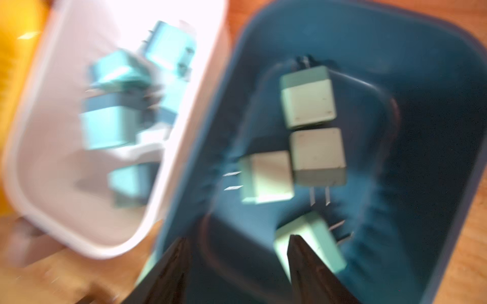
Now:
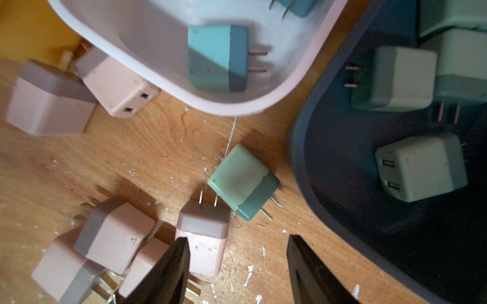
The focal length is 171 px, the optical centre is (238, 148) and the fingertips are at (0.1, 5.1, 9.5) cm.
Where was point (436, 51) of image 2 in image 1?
[287, 151]
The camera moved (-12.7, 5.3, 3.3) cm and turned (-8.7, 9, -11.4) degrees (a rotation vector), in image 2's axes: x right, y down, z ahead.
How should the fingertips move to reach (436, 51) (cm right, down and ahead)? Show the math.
Match in image 1: (287, 151)
Lens distortion: small
Without the rotation = (287, 151) rotated by (8.7, -9, 11.4) degrees = (260, 132)
Parallax in x = 260 - 436 = -176 px
Pixels from centre = 260 - 238 = 22 px
Depth = (focal length * move right - pixels from centre * move ahead) / parallax = (171 * (-12.7) - 22 * 3.3) / (-176) = (-2171.7 - 72.6) / (-176) = -2244.3 / (-176) = 12.8 cm
Right of the camera ≈ 14.9 cm
Down from the camera ≈ -6.8 cm
Offset = (right, down, depth) - fingertips = (14.9, -6.8, 12.8) - (0.1, 5.1, 9.5) = (14.8, -11.9, 3.3) cm
Is that point where the fingertips would close? no
